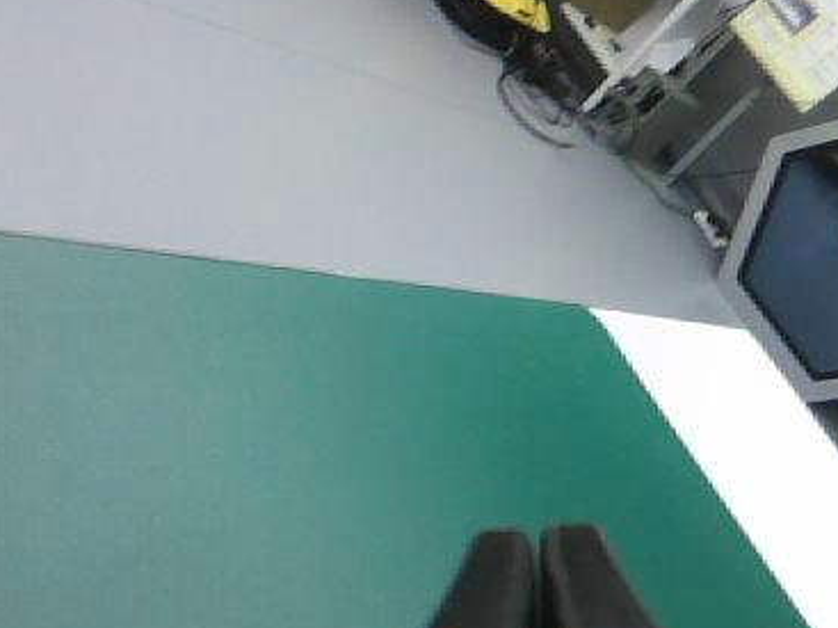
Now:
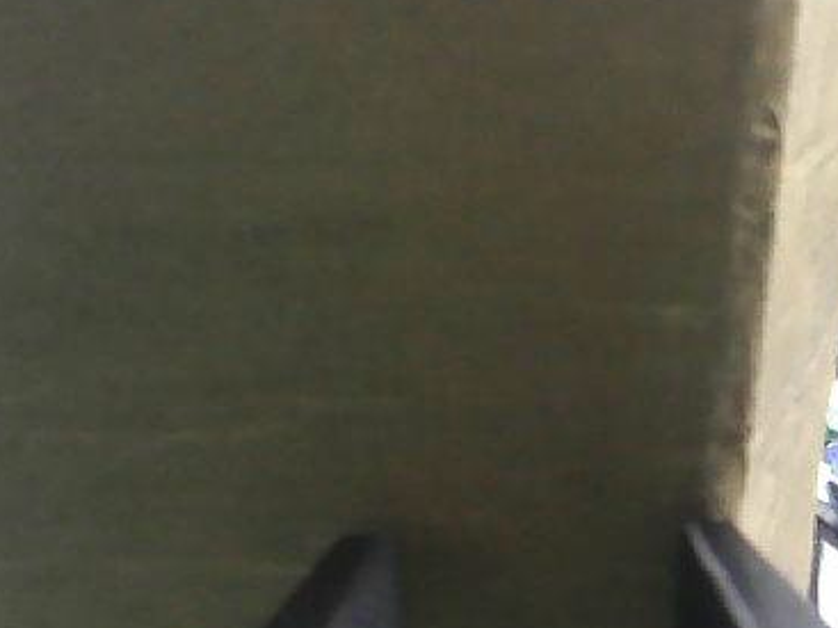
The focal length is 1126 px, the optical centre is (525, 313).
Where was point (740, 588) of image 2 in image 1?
on the gripper
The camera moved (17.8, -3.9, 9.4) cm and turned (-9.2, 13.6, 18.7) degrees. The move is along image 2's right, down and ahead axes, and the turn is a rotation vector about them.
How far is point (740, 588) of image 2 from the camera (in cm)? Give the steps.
Match in image 1: it moves with the camera, so can't triangulate
Estimated depth ≈ 9.9 cm
